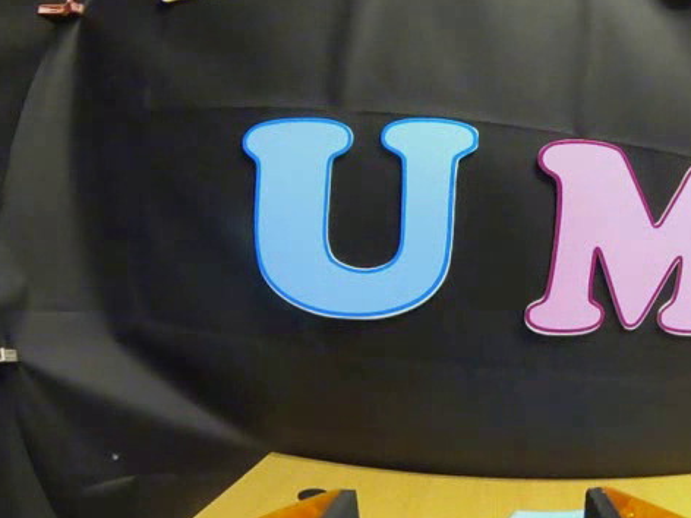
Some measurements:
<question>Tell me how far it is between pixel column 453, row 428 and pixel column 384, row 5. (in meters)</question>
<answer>About 0.752m</answer>
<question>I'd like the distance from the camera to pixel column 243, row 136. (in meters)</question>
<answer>About 0.696m</answer>
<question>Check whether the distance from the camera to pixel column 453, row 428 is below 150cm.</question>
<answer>Yep</answer>
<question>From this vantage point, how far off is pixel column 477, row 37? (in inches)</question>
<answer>About 23.5in</answer>
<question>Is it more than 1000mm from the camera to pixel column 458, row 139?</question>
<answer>Nope</answer>
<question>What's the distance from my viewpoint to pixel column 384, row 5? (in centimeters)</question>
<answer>About 63.2cm</answer>
